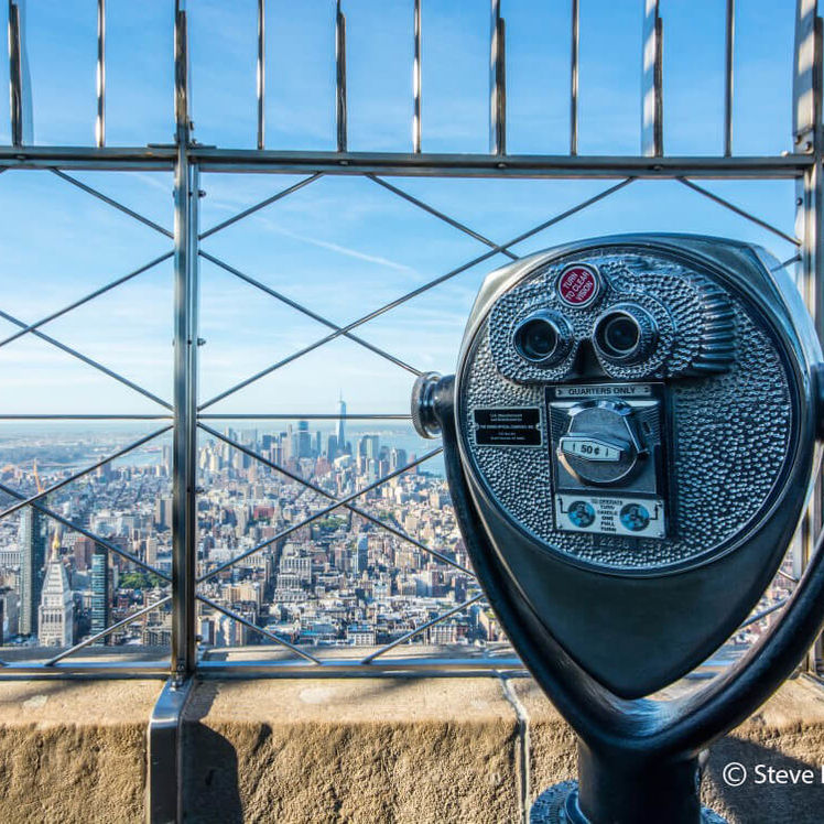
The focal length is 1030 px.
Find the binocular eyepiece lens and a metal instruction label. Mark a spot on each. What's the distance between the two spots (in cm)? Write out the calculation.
Binocular eyepiece lens: pixel (625, 335), depth ≈ 82.4 cm
Metal instruction label: pixel (610, 515), depth ≈ 82.9 cm
Gap in the image plane ≈ 14.5 cm
Depth gap = 82.9 − 82.4 = 0.5 cm
Distance = √(gap in the image plane² + depth gap²) = √(14.5² + 0.5²) = 14.5 cm
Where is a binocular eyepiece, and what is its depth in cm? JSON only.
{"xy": [606, 336], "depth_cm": 82.7}
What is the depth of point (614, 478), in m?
0.817
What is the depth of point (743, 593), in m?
0.799
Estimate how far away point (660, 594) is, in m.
0.820
